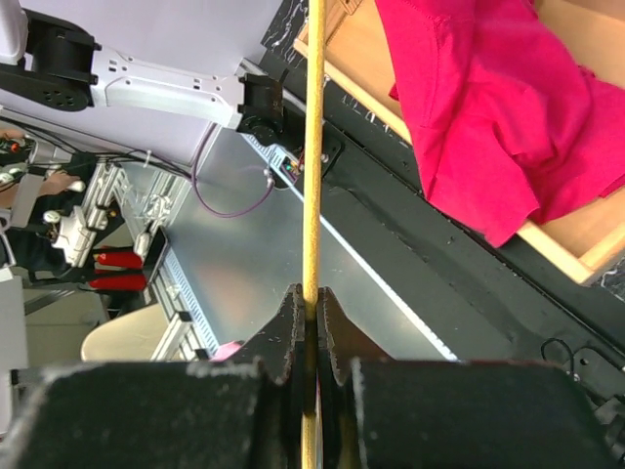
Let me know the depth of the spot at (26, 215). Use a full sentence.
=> The estimated depth of the spot at (26, 215) from the camera is 809 mm.
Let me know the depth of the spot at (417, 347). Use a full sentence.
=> The estimated depth of the spot at (417, 347) from the camera is 481 mm.
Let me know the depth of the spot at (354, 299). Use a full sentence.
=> The estimated depth of the spot at (354, 299) from the camera is 557 mm.
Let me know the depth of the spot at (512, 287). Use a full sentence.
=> The estimated depth of the spot at (512, 287) from the camera is 419 mm.
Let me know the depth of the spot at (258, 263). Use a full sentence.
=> The estimated depth of the spot at (258, 263) from the camera is 711 mm.
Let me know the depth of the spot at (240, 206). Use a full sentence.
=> The estimated depth of the spot at (240, 206) from the camera is 774 mm.
